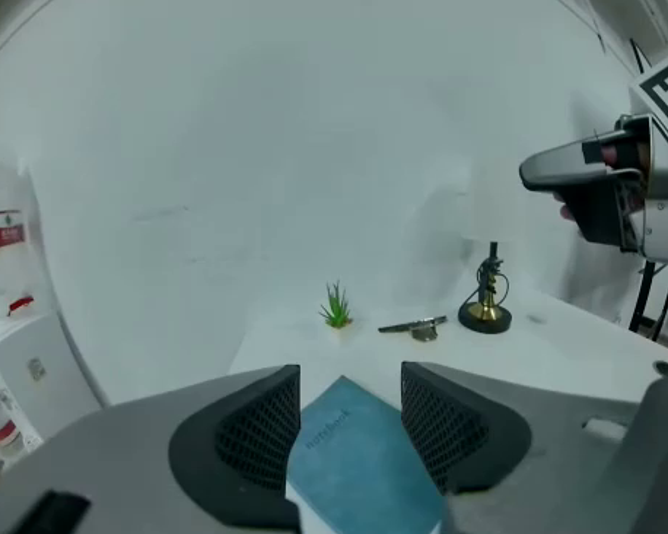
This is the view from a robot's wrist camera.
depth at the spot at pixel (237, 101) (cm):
38.4
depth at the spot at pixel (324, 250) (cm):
48.0
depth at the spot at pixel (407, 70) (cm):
39.2
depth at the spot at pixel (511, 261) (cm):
53.8
